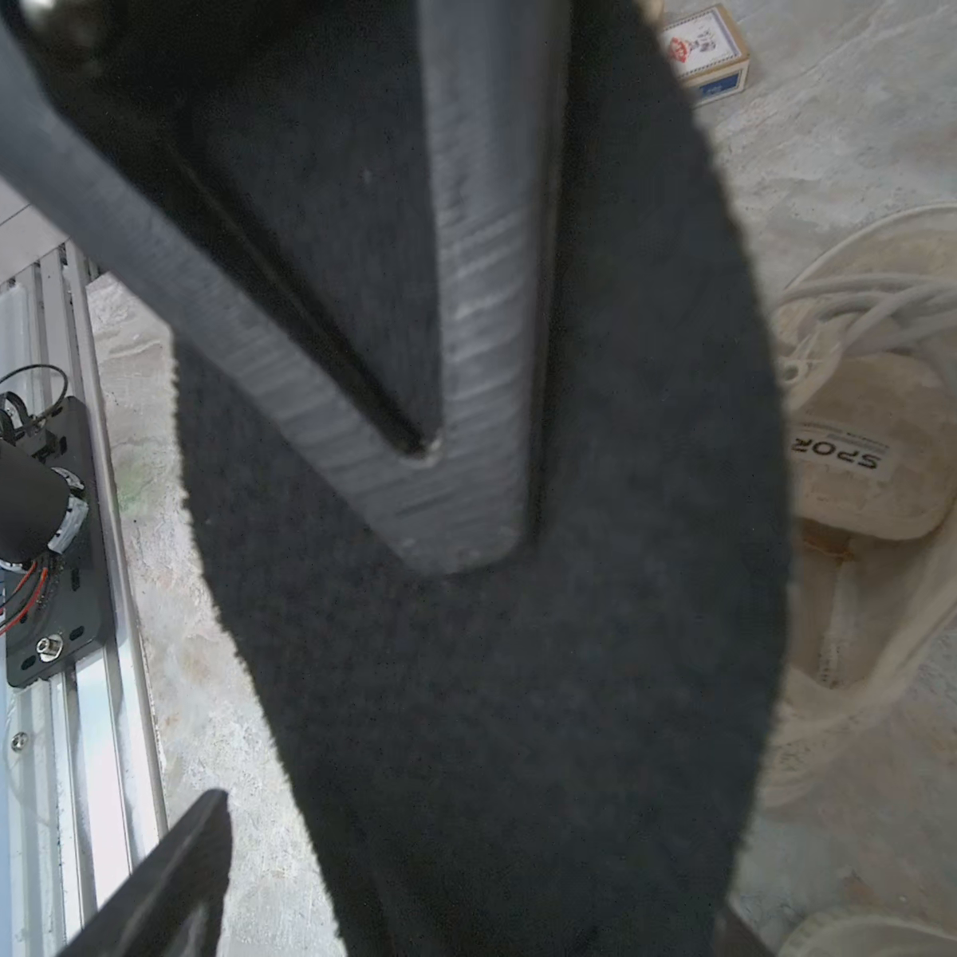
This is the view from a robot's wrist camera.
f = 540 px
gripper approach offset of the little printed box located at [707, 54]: 35.8 cm
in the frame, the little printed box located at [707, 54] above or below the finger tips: Above
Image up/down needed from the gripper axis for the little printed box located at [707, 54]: Up
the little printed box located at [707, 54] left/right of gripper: Right
